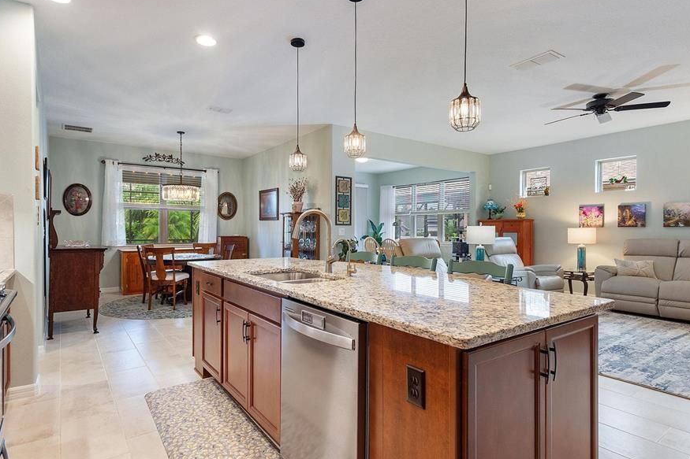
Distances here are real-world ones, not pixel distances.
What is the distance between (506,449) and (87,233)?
7447 mm

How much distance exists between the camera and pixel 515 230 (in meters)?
7.29

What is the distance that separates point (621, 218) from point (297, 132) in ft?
17.2

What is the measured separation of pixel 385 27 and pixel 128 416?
322 cm

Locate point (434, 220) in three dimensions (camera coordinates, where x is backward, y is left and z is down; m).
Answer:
(-9.20, -2.11, -0.21)

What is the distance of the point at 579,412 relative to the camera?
1.56m

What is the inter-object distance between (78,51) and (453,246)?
646cm

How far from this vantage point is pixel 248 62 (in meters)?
3.56

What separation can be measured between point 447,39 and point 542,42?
0.79m

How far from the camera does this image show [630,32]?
10.1 feet

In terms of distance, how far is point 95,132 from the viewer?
6061 mm

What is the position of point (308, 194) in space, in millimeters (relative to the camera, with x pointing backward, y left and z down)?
(-6209, 592, -561)

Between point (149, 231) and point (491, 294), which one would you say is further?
point (149, 231)

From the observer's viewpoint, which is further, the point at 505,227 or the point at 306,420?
the point at 505,227

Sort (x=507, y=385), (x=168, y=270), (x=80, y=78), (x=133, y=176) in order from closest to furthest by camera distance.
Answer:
(x=507, y=385), (x=80, y=78), (x=168, y=270), (x=133, y=176)

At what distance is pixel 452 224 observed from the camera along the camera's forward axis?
8.82 m

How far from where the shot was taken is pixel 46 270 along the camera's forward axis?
438 centimetres

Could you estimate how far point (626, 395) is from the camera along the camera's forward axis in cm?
280

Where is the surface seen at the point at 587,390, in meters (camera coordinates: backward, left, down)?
(-1.59, -0.97, 0.65)

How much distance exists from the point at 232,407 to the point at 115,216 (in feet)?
18.5

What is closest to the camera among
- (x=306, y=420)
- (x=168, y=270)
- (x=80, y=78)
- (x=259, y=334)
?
(x=306, y=420)

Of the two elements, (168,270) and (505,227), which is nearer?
(168,270)

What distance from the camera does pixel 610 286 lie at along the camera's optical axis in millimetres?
5609
